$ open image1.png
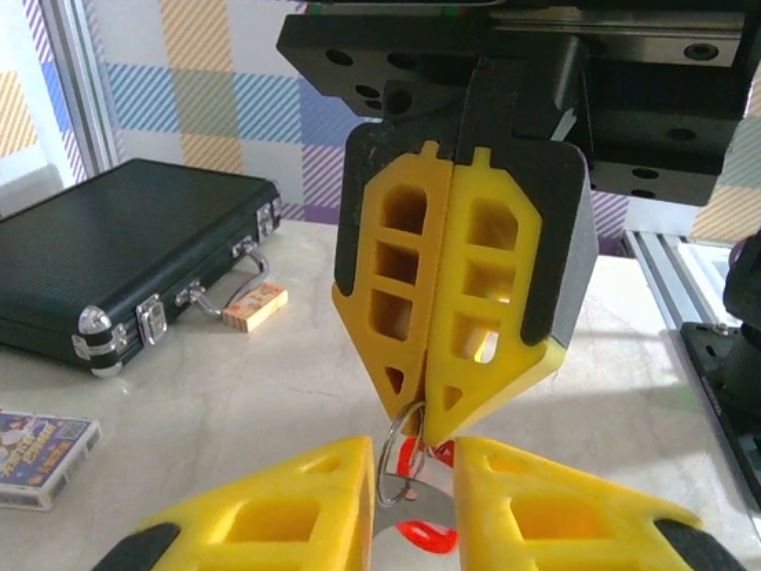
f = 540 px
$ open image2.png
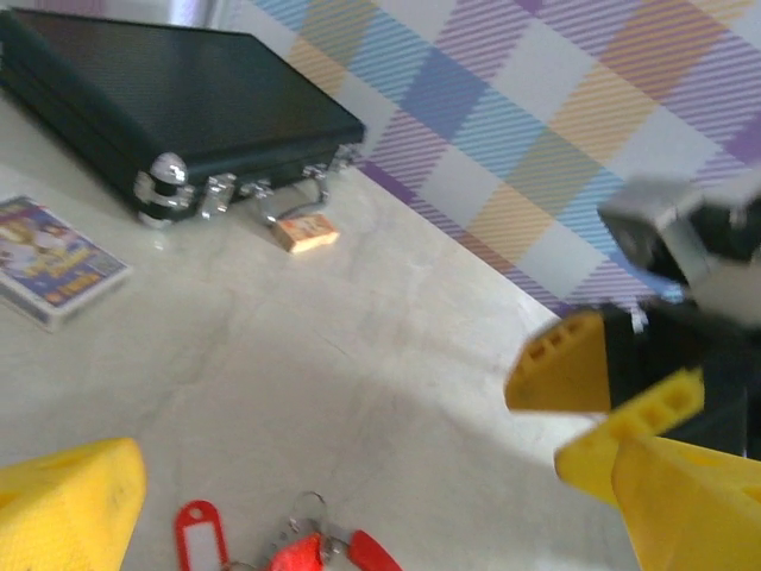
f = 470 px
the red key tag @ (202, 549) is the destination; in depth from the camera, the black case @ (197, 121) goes closer
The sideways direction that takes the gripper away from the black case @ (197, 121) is right.
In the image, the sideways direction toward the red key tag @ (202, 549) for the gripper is left.
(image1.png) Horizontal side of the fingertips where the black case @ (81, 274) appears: left
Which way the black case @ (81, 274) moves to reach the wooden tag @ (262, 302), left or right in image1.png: right.
